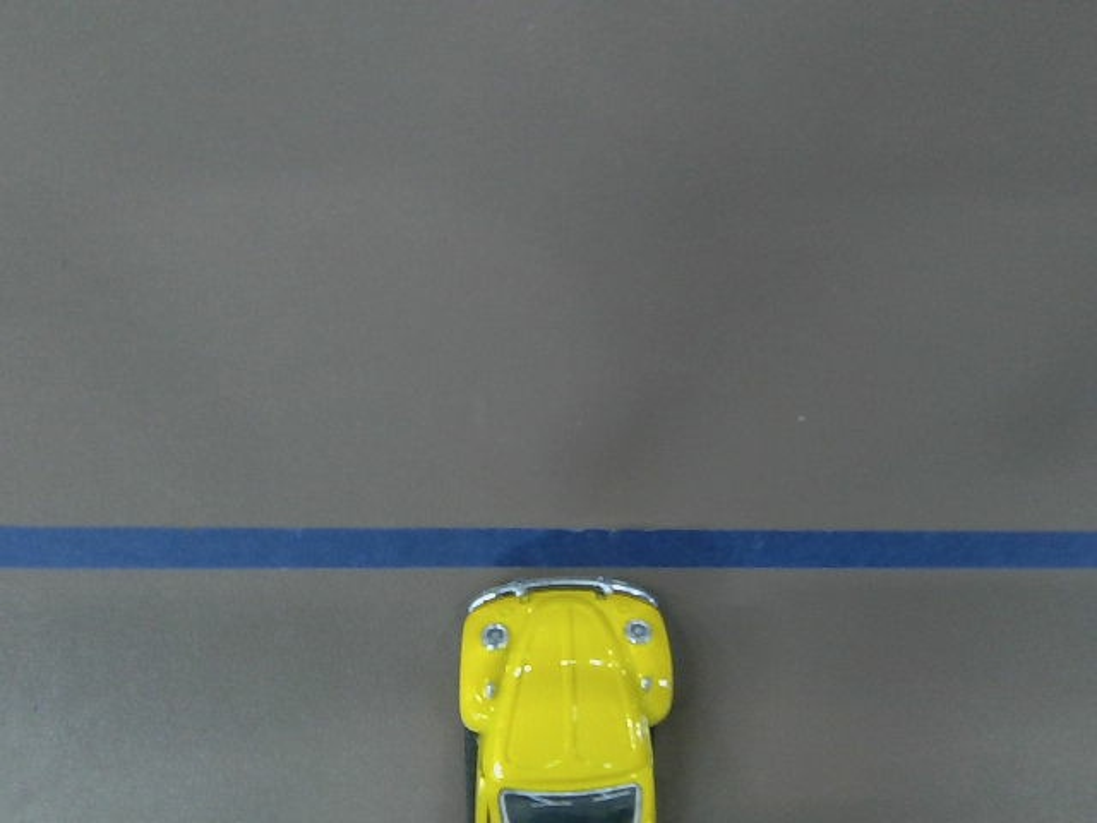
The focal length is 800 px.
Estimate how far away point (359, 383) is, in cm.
17.8
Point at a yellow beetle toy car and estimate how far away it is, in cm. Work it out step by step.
Pixel: (566, 655)
Edges: (460, 700), (671, 700)
Apparent size = 671 - 460 = 211 px
Actual size ~ 4.7 cm
Distance from the camera = focal length * actual size / apparent size = 800 * 4.7 / 211 = 17.8 cm
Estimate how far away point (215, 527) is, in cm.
18.2
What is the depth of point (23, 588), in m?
0.180
